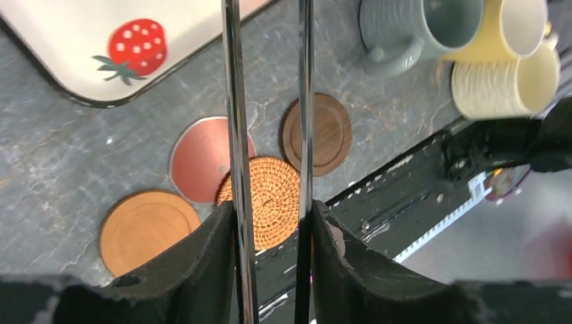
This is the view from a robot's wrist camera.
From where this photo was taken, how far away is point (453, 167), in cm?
50.1
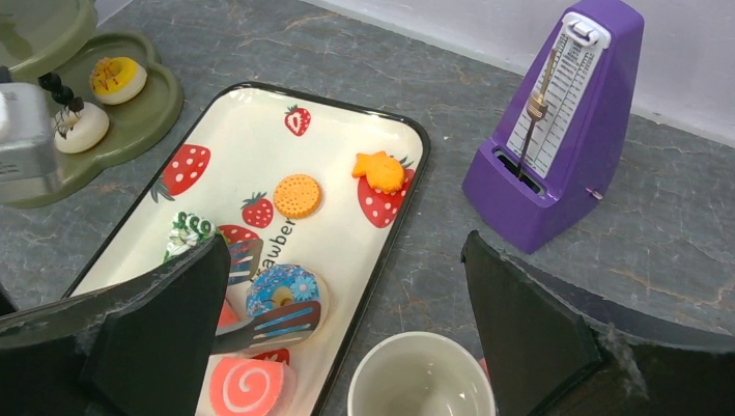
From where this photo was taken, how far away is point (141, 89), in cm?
55.0
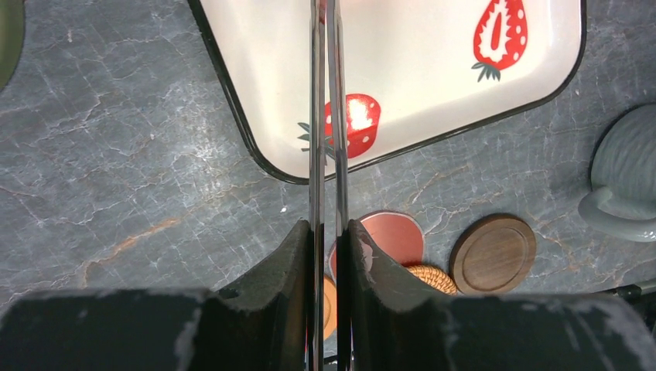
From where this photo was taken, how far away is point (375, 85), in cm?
24.5
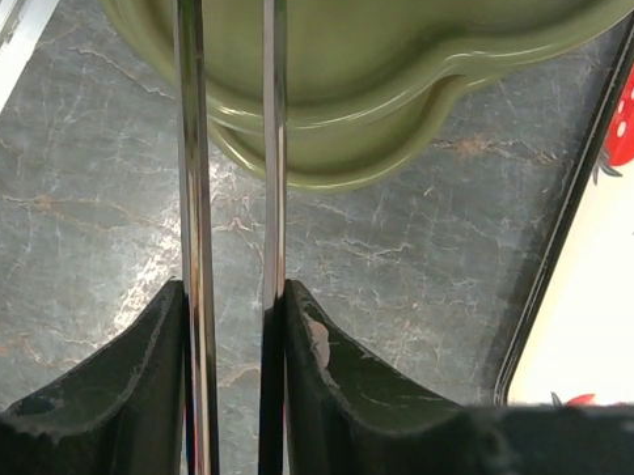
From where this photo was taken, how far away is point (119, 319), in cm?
35.3
